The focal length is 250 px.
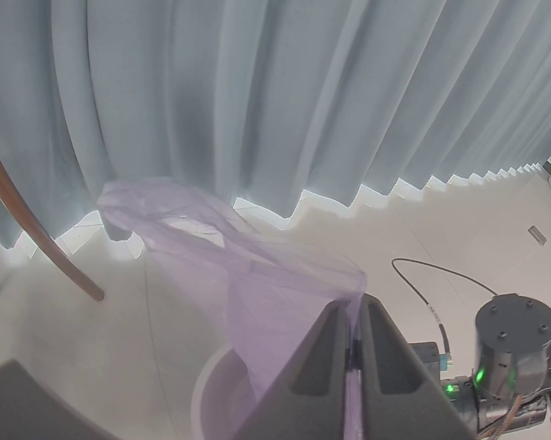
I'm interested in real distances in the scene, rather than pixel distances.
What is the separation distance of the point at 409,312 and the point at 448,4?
79.0 centimetres

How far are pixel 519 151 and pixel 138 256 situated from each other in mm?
1839

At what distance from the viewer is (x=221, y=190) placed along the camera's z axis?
0.521 m

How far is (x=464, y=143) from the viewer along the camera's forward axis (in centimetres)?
73.1

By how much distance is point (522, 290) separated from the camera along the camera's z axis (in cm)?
60.7

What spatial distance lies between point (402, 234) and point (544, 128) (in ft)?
4.279

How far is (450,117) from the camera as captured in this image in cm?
59.6

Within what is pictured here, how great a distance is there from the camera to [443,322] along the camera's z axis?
1.812 ft

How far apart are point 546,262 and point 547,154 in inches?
53.00

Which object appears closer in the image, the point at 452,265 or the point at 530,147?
the point at 452,265

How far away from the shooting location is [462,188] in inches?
37.42

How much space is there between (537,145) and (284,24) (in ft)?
5.992

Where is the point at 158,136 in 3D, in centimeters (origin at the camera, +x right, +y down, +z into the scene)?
(-23.3, -15.0, 45.6)

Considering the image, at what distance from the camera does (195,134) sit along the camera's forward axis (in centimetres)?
45.5

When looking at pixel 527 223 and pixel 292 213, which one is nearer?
pixel 292 213

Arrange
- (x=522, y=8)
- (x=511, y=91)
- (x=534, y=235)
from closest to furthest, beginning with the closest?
1. (x=522, y=8)
2. (x=511, y=91)
3. (x=534, y=235)

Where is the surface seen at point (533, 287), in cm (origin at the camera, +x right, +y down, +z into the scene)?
(94.0, 32.8, 60.8)

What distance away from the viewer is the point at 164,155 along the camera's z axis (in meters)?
0.501

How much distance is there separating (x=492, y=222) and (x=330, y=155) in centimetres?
84.3

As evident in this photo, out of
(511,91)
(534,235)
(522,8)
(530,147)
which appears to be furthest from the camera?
(530,147)

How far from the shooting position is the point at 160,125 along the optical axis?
447 mm

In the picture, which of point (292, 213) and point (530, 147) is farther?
point (530, 147)

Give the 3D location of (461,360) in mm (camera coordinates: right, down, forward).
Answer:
(440, 395, 482)
